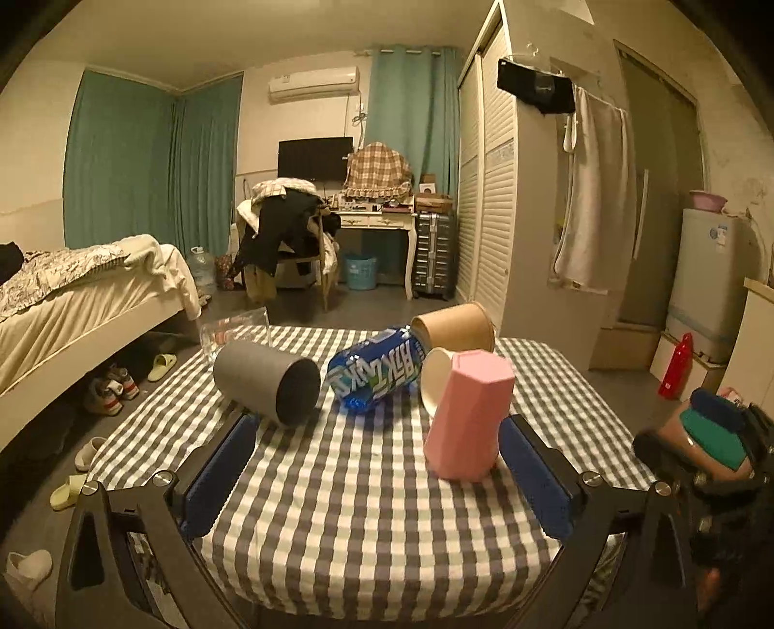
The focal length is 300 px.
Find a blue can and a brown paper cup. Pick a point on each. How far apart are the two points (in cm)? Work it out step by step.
Blue can: at (364, 372), depth ≈ 27.0 cm
Brown paper cup: at (458, 328), depth ≈ 35.6 cm
Offset across the image ≈ 11.9 cm
Depth offset = 35.6 − 27.0 = 8.6 cm
Distance = √(offset across the image² + depth offset²) = √(11.9² + 8.6²) = 14.7 cm
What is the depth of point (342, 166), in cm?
243.0
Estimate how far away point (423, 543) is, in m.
0.162
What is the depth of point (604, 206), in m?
0.969
